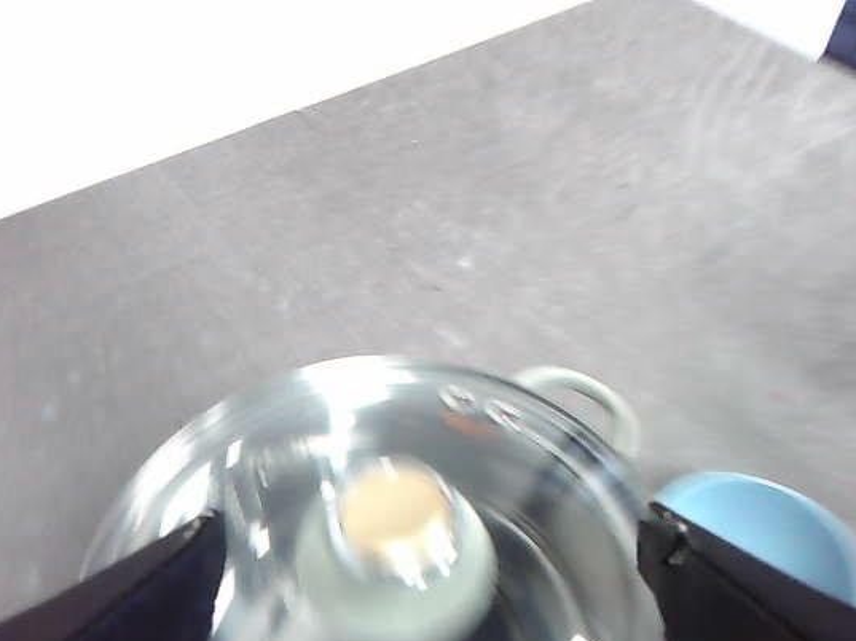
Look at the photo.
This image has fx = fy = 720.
Measured along the approach axis, the fingertips are short of the plate seen at (785, 533) by 0.25 m.
Your fingertips get to the knob seen at (394, 550) if you move the hand 0.01 m to the left, 0.07 m down and 0.09 m forward.
In tool coordinates, the vertical delta from the gripper's pointing axis to the plate seen at (785, 533) is 0.16 m down.
From the hand's current position, the plate seen at (785, 533) is to the right.
